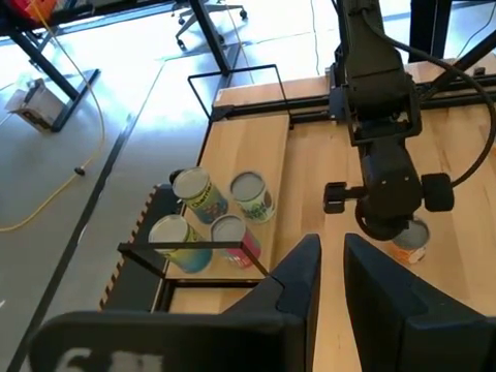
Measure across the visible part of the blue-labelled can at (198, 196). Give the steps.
Real span ≈ 6.1 cm
Edge pixels: (188, 207), (212, 183)
Span in the image = sqrt((212 - 188)^2 + (207 - 183)^2) = 34 px
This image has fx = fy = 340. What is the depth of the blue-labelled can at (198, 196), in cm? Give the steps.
Distance from the camera = focal length * real span / span in the image = 340 * 6.1 / 34 = 61.0 cm
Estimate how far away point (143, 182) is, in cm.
203.9
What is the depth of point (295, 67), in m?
2.35
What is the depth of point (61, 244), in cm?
188.1
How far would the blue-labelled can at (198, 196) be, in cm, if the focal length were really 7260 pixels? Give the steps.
Distance from the camera = focal length * real span / span in the image = 7260 * 6.1 / 34 = 1302.5 cm
